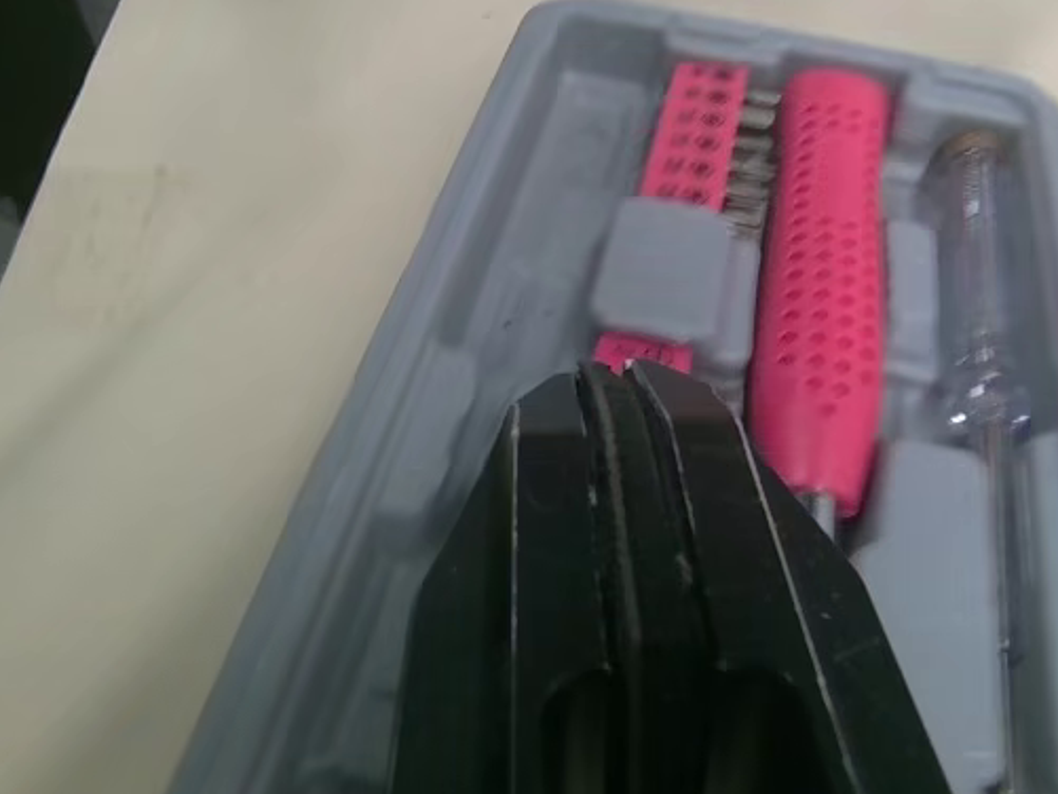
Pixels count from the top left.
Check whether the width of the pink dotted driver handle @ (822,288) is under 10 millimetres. No.
